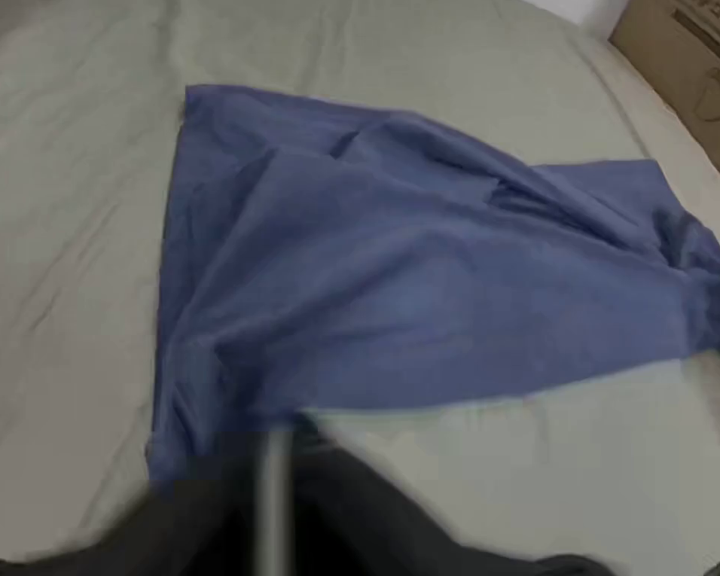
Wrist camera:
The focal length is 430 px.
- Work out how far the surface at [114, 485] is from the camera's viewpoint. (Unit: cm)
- Approximately 15.5 cm.
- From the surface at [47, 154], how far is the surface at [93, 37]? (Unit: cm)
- I'd say 19.1 cm.
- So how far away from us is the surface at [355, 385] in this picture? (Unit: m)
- It's about 0.215 m away.
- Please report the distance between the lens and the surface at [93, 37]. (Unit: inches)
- Close to 12.7 in.
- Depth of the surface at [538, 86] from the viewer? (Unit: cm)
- That's 54.5 cm.
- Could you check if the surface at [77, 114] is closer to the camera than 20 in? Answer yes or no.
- yes
